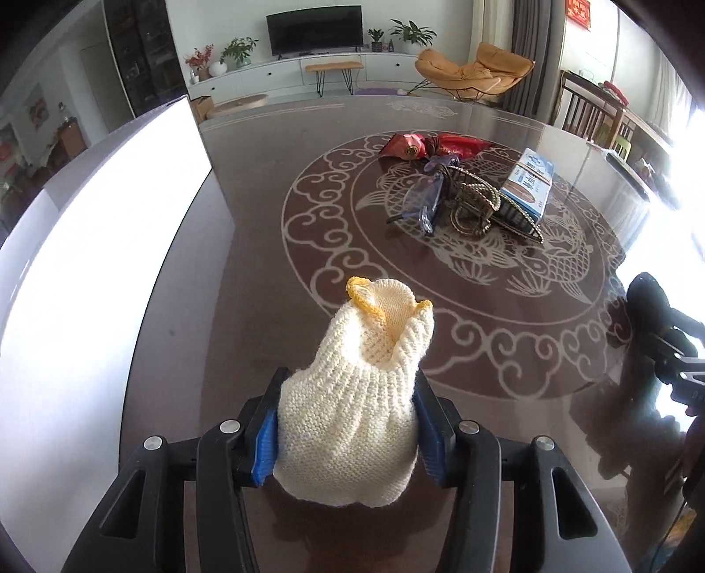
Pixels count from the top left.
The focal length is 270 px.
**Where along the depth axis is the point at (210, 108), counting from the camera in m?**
1.939 m

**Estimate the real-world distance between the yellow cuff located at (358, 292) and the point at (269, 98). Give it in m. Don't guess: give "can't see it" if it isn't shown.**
2.889 m

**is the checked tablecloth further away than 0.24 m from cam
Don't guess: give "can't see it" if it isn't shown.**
can't see it

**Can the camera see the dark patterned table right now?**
yes

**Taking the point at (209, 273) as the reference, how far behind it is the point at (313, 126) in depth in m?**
0.132 m

